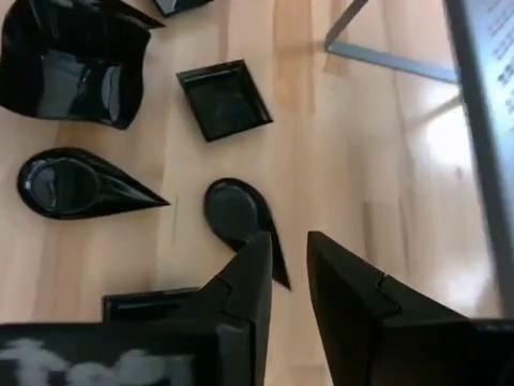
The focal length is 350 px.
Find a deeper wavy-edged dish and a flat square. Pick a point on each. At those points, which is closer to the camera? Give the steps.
Deeper wavy-edged dish: at (67, 65), depth ≈ 24.9 cm
Flat square: at (225, 101), depth ≈ 28.7 cm
Comparison: 24.9 < 28.7
Closer to the camera: deeper wavy-edged dish
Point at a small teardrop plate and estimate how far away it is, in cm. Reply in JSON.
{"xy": [235, 210], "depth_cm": 26.7}
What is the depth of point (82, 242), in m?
0.23
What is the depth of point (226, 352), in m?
0.04
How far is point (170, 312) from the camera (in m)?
0.23
